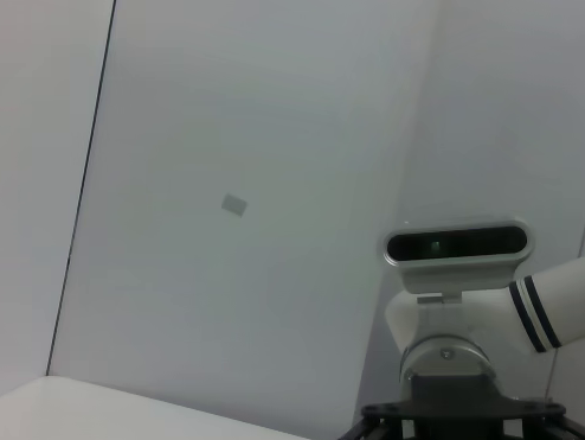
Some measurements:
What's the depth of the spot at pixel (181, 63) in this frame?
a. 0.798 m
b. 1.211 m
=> a
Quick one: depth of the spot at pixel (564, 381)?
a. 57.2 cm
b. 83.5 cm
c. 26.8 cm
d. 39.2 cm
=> b
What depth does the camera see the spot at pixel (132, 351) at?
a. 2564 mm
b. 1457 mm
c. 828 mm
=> c
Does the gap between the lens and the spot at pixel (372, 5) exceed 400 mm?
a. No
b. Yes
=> b
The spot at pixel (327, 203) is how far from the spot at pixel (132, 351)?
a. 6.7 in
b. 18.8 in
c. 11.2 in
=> c
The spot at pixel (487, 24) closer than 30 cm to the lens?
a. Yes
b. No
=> b
